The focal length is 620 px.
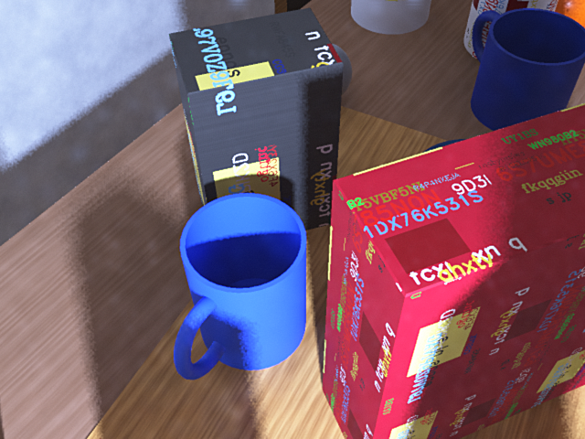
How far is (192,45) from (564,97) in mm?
335

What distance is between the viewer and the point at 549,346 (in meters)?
0.33

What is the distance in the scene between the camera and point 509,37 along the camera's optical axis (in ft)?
1.91

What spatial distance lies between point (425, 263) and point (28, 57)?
0.68 metres

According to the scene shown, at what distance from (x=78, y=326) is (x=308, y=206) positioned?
0.19m

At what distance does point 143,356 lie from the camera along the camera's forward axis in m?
0.44

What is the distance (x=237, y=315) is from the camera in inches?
14.62

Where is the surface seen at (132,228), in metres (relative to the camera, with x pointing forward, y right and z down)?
(0.510, -0.131, 0.007)

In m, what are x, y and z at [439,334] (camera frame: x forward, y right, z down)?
(0.258, 0.061, 0.048)

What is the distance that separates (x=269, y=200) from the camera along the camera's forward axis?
396 millimetres

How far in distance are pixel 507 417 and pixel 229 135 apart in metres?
0.25

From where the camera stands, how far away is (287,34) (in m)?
0.41

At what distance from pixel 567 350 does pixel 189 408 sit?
9.22 inches

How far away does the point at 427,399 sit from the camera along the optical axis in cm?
31.3

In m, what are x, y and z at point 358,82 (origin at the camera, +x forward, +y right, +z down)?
(0.628, 0.067, -0.138)

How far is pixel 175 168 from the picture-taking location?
0.55 meters

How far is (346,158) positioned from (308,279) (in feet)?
0.44

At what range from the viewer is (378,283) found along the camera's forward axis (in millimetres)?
244

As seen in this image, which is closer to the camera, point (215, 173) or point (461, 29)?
point (215, 173)
